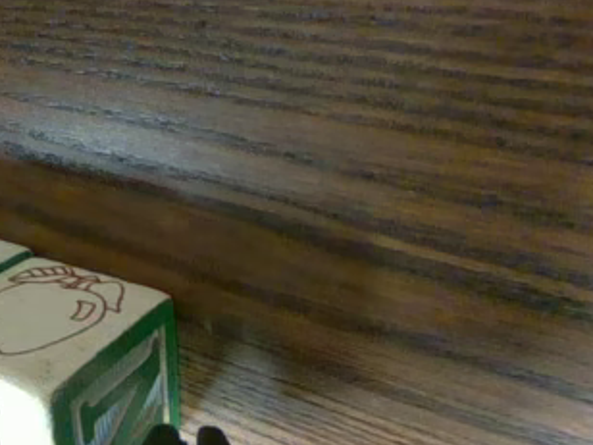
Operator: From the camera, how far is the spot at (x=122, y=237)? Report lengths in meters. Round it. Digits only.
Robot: 0.10
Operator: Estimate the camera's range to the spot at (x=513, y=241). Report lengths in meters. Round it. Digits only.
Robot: 0.08
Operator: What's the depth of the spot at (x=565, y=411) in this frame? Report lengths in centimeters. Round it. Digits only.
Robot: 8
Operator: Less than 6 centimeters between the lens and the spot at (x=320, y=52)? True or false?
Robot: False.
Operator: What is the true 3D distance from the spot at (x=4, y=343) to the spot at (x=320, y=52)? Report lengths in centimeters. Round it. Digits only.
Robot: 6
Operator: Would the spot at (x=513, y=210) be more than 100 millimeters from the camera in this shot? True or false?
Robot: False.
